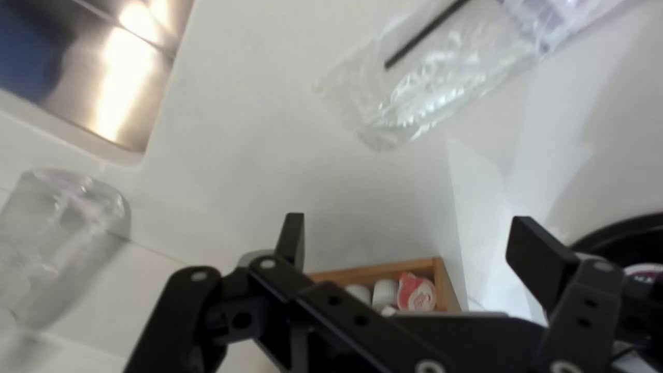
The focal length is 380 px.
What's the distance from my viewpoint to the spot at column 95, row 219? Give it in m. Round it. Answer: approx. 0.36 m
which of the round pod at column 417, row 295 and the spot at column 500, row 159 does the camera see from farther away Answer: the round pod at column 417, row 295
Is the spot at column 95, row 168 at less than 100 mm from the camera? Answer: nope
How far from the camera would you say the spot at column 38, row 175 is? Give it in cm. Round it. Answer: approx. 33 cm
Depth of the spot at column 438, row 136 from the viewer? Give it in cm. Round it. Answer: approx. 25 cm
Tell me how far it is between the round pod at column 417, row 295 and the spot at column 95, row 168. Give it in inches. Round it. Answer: approx. 11 in
